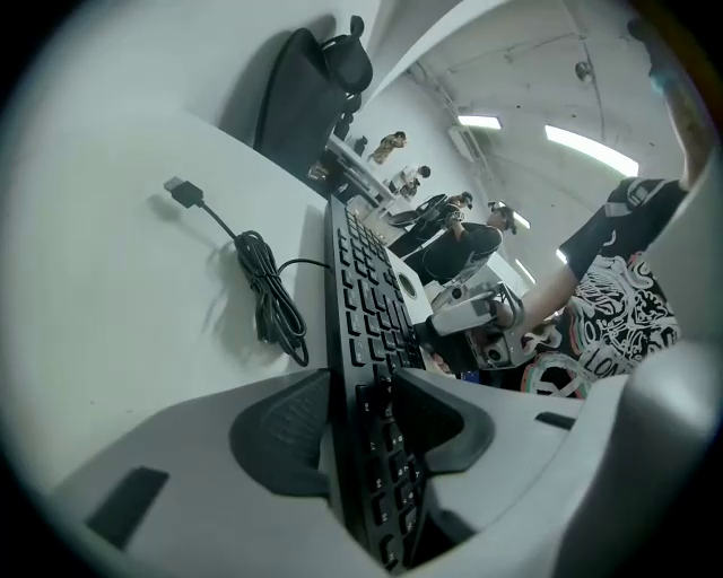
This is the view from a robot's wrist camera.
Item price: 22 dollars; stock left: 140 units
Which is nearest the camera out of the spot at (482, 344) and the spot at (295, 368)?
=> The spot at (295, 368).
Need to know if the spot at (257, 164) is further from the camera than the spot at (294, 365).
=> Yes.
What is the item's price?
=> 22 dollars
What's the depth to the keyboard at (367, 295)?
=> 147 mm.
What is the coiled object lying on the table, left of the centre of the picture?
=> A bundled USB cable
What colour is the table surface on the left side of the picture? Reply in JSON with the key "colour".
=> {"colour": "white"}
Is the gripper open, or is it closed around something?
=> The gripper is closed around the object between its jaws.
